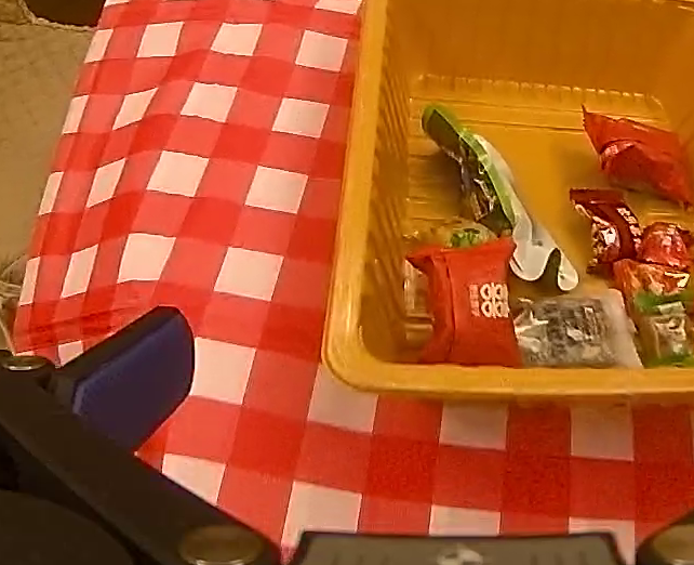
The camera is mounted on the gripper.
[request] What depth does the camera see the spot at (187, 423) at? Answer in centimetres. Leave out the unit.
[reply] 34.0
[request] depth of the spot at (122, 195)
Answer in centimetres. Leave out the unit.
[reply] 43.0
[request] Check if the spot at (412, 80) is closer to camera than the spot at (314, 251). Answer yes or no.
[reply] no
